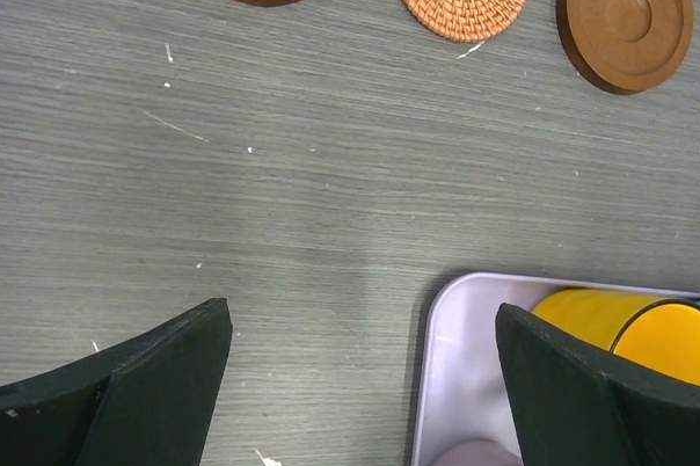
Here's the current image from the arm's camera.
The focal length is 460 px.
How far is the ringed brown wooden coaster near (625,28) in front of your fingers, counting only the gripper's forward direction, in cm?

The remaining forward travel before the fingers are even with the ringed brown wooden coaster near (625,28) is 24.9 cm.

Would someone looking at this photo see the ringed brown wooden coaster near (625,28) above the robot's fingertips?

Yes.

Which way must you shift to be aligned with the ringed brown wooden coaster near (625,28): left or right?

Horizontally, the ringed brown wooden coaster near (625,28) is offset from the gripper to the right.

